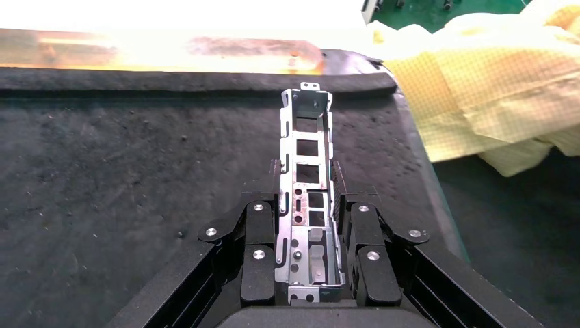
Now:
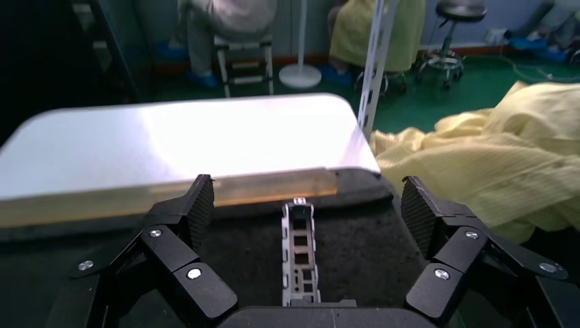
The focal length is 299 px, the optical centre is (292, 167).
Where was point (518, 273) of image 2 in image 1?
on the gripper
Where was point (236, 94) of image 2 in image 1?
out of view
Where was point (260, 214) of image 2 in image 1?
[209, 91]
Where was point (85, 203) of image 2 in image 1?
out of view
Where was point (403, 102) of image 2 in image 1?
[396, 19]
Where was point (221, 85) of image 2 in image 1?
out of view
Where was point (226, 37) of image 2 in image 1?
out of view
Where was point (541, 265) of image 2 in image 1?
on the gripper
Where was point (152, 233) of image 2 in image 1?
on the gripper
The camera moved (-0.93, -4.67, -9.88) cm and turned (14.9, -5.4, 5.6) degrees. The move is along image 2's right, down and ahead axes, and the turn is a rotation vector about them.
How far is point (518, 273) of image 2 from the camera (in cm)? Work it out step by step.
In image 1: it moves with the camera, so can't triangulate
Depth ≈ 8.9 cm
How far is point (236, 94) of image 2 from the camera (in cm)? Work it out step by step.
In image 1: out of view, so can't triangulate
Depth ≈ 212.4 cm
